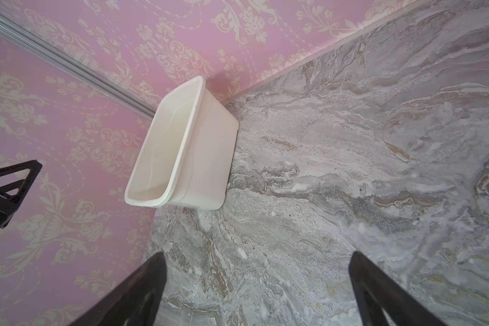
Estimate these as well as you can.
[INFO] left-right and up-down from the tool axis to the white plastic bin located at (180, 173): left by 167 mm; down by 124 mm
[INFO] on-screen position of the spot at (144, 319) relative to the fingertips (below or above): below
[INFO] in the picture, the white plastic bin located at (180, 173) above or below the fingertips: above
